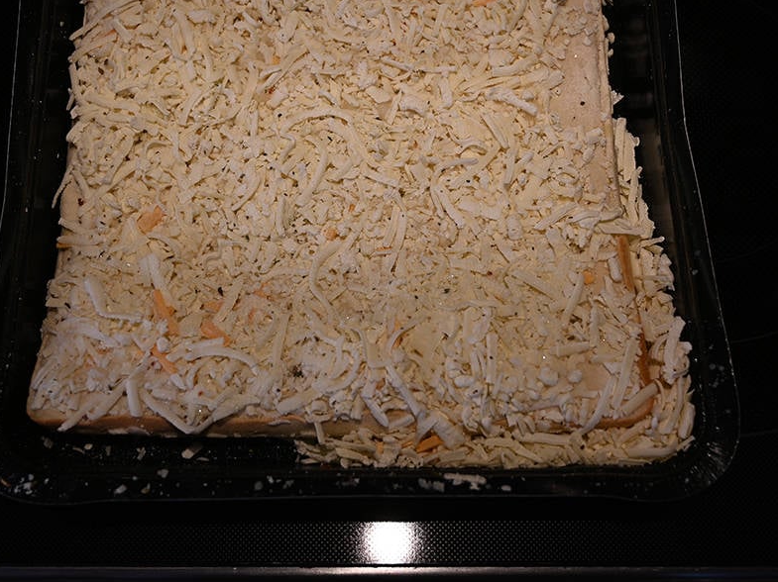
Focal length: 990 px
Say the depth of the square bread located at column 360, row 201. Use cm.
~33.8 cm
